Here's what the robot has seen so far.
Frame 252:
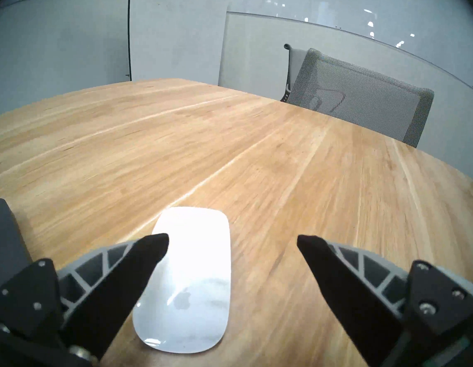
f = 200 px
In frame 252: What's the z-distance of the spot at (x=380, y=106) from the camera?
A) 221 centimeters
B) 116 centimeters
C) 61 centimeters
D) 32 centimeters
C

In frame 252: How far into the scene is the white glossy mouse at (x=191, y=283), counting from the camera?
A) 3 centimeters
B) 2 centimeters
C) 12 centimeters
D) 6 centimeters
C

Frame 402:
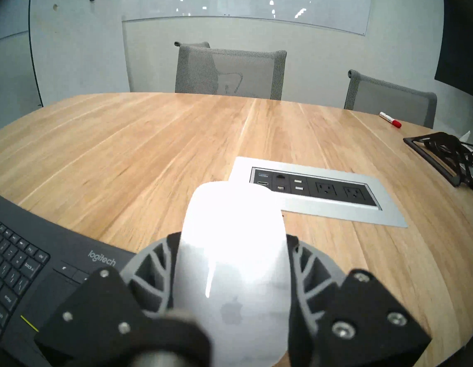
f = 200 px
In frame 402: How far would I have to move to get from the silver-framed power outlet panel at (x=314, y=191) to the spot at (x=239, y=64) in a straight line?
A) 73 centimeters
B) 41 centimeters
A

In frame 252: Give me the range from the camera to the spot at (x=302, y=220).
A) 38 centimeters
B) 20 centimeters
B

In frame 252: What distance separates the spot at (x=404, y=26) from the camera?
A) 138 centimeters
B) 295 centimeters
A

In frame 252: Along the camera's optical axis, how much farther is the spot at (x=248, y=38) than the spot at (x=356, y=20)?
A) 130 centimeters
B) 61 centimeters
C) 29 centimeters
B

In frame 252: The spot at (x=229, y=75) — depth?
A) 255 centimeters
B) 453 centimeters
A

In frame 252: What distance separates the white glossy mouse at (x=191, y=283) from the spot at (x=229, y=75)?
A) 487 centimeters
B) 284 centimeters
B

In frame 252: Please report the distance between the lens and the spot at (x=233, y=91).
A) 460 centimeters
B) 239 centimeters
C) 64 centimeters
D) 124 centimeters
C

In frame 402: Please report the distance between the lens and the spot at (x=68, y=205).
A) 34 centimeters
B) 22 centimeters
B

